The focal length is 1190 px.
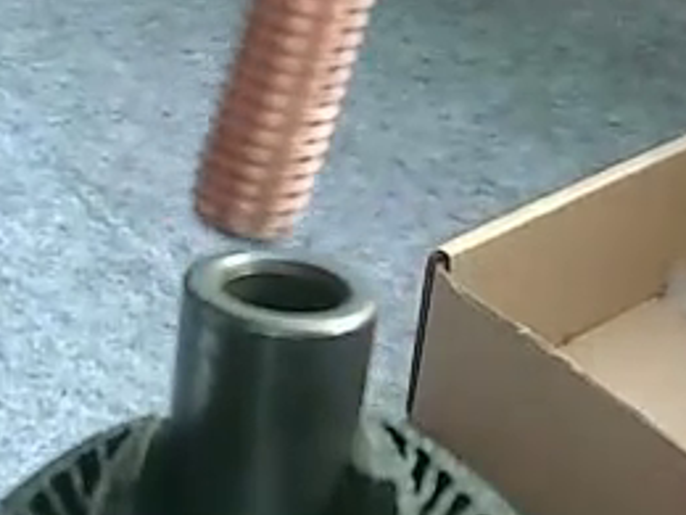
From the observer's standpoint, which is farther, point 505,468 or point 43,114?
point 43,114

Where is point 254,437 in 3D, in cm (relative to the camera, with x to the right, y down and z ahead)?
(-0.8, 1.5, 10.3)

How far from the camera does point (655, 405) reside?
302 millimetres

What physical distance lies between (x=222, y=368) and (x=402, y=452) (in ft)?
0.075

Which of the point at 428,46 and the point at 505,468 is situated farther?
the point at 428,46

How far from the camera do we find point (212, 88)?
418 millimetres

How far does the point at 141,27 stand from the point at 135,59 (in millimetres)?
28

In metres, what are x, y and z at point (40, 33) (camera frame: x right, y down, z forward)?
(-0.113, -0.084, 0.441)

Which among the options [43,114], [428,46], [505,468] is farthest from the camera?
[428,46]

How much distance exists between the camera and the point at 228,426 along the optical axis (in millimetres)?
103

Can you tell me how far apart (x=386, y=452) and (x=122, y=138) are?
288 mm

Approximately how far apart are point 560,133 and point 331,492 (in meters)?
0.324

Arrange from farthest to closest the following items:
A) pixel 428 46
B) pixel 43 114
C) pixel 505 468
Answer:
pixel 428 46 > pixel 43 114 > pixel 505 468

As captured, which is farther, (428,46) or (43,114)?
(428,46)

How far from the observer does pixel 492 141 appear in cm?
40.6

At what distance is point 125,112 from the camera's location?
0.398 meters

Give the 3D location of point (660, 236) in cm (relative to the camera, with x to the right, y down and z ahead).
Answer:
(8.6, -0.6, 32.2)

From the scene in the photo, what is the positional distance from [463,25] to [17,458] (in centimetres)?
27.9

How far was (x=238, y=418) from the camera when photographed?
0.336ft

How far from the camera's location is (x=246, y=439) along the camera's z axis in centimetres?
10.3

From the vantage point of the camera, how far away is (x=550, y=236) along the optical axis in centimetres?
28.6

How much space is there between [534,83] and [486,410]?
209 millimetres

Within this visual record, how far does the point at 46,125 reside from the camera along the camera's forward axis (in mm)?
387
